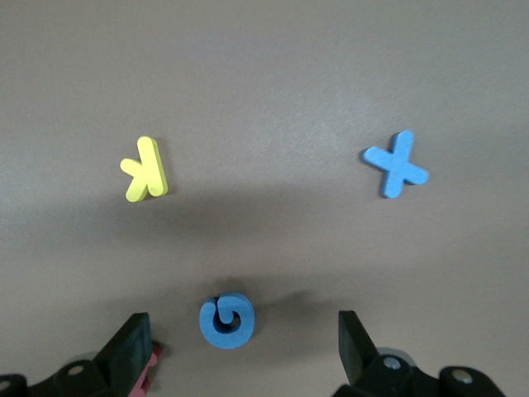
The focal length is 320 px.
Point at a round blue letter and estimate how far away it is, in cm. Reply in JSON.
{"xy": [226, 320], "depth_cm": 18.2}
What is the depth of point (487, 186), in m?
0.182
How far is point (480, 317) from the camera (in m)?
0.189
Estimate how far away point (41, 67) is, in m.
0.175
